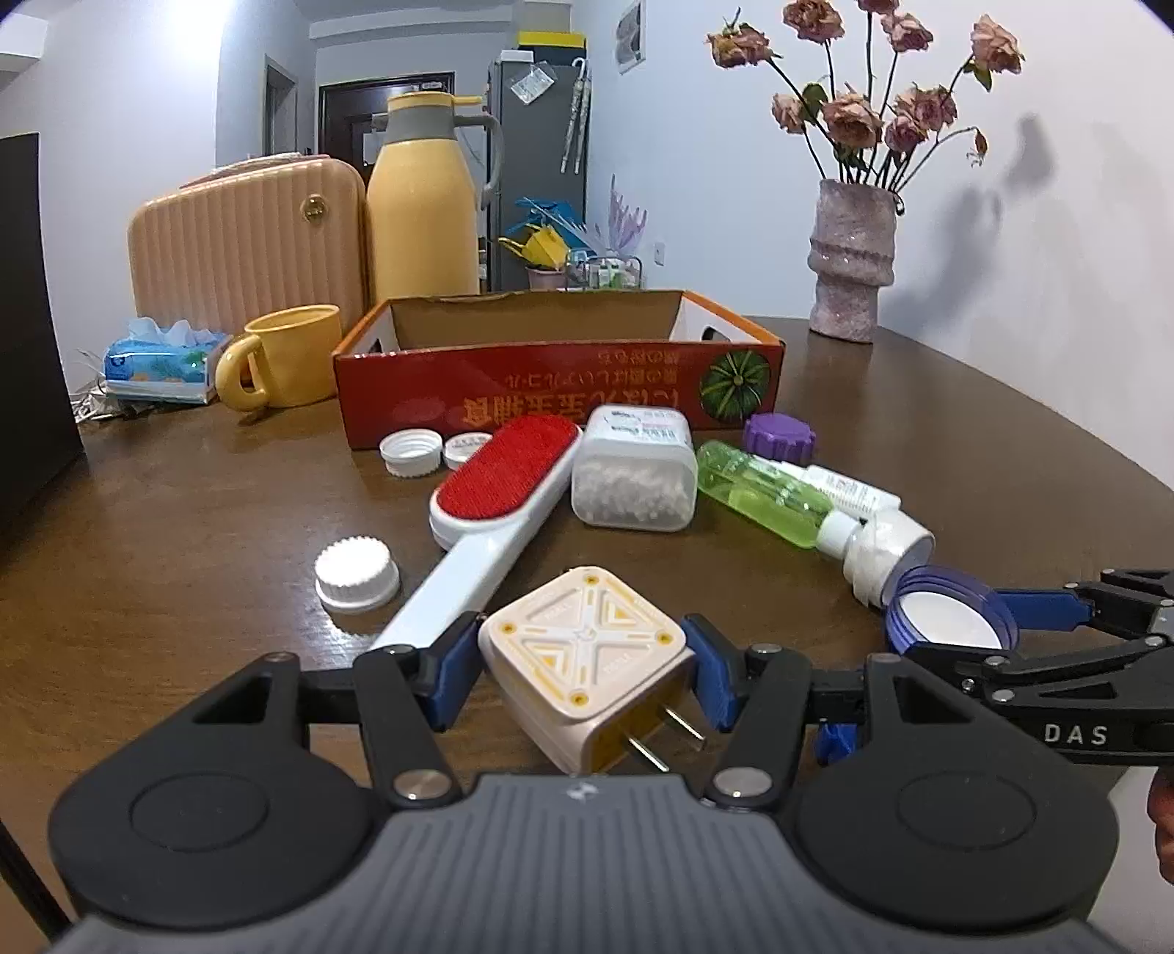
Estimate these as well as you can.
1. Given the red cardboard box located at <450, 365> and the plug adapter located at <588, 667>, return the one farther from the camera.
The red cardboard box
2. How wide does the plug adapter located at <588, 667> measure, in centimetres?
4.4 cm
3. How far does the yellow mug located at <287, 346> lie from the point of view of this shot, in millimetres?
418 mm
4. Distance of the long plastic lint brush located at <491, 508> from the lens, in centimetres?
25.9 cm
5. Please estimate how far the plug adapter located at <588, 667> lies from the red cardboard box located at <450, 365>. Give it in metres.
0.274 m
